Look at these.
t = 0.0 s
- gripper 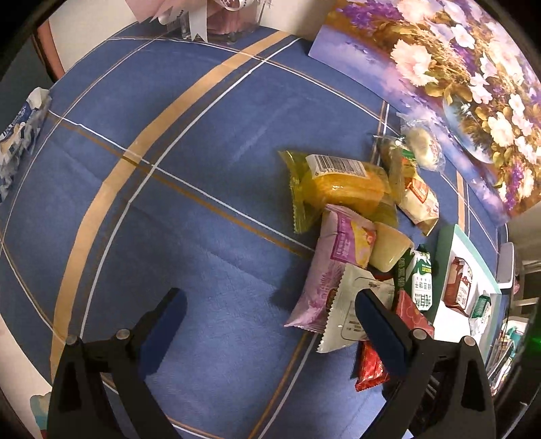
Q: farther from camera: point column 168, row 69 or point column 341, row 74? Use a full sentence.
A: In terms of distance to the camera, between point column 168, row 69 and point column 341, row 74 the larger belongs to point column 341, row 74.
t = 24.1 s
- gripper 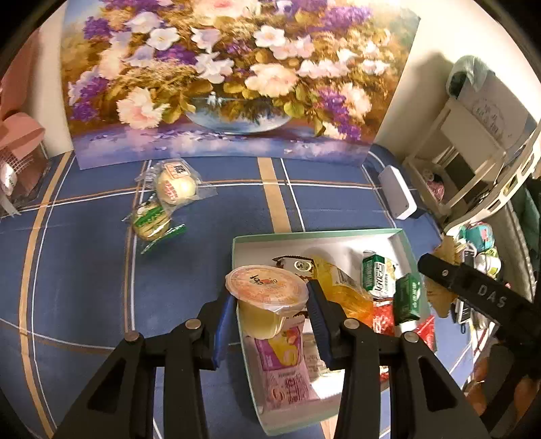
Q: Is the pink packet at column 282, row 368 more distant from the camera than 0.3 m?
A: No
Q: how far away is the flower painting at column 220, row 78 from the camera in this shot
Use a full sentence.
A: The z-distance from the camera to the flower painting at column 220, row 78 is 0.233 m.
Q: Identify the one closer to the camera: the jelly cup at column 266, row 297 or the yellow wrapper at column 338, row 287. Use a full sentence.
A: For the jelly cup at column 266, row 297 versus the yellow wrapper at column 338, row 287, closer to the camera is the jelly cup.
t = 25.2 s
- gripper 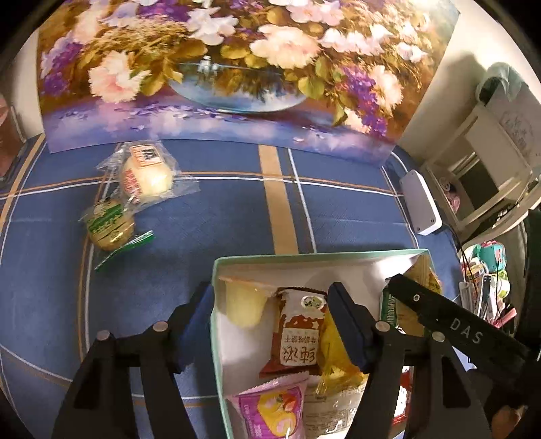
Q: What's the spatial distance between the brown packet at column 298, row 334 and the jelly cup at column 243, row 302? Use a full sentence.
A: The 3D distance between the brown packet at column 298, row 334 and the jelly cup at column 243, row 302 comes to 0.051 m.
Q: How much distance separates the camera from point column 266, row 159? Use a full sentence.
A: Point column 266, row 159 sits 0.266 m from the camera.
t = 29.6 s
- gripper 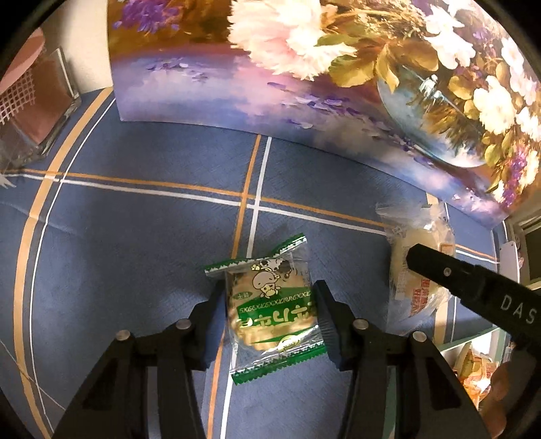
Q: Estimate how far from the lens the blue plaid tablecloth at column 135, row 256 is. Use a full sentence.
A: The photo places the blue plaid tablecloth at column 135, row 256 at a depth of 0.123 m.
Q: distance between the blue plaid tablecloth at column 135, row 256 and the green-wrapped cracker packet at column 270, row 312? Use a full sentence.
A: The direct distance between the blue plaid tablecloth at column 135, row 256 and the green-wrapped cracker packet at column 270, row 312 works out to 0.100 m.
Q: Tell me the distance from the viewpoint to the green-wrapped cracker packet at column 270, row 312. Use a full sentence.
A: The range from the camera to the green-wrapped cracker packet at column 270, row 312 is 0.103 m.
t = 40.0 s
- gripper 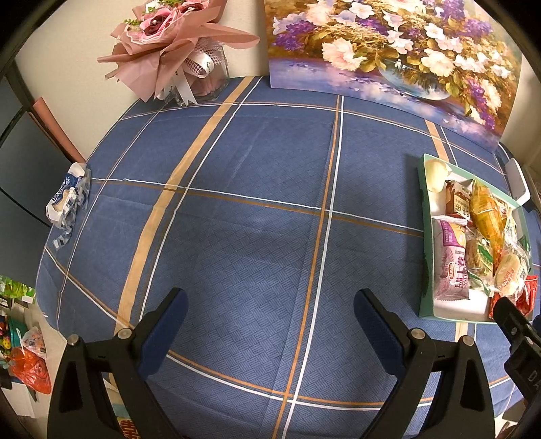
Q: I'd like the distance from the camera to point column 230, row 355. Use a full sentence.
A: Point column 230, row 355 appears at a camera distance of 0.187 m.
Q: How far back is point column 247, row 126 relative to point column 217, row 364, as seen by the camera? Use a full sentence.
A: Measured from the camera, point column 247, row 126 sits behind point column 217, row 364 by 0.146 m.
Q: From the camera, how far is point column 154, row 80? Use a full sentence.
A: From where the picture was taken, point column 154, row 80 is about 0.274 m away.
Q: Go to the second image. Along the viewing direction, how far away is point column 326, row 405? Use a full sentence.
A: The estimated depth of point column 326, row 405 from the camera is 0.182 m.
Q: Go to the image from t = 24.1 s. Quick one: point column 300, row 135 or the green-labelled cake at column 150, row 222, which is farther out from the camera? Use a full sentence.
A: Of the green-labelled cake at column 150, row 222 and point column 300, row 135, the more distant from the viewpoint is point column 300, row 135.
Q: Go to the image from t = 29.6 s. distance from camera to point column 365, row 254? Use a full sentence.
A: Point column 365, row 254 has a depth from the camera of 0.153 m.
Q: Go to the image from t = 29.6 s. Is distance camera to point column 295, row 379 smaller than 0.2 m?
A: Yes
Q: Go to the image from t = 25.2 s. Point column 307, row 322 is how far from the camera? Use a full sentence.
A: The range from the camera to point column 307, row 322 is 0.157 m.
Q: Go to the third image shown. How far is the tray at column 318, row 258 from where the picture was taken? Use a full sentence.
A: Looking through the camera, the tray at column 318, row 258 is about 0.192 m away.
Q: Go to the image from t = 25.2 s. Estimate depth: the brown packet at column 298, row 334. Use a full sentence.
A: The camera sees the brown packet at column 298, row 334 at a depth of 0.151 m.
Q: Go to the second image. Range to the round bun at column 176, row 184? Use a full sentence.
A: The distance between the lens and the round bun at column 176, row 184 is 0.236 m.
